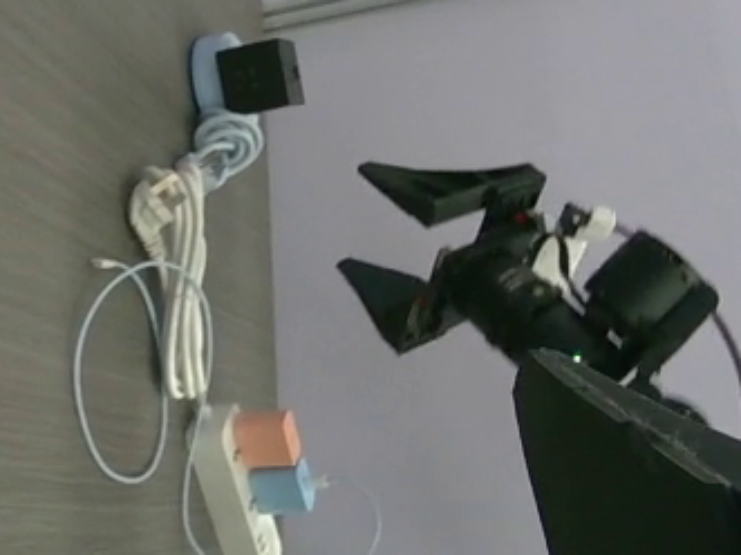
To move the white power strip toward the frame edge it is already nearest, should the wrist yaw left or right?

right

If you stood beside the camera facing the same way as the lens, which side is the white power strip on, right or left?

left

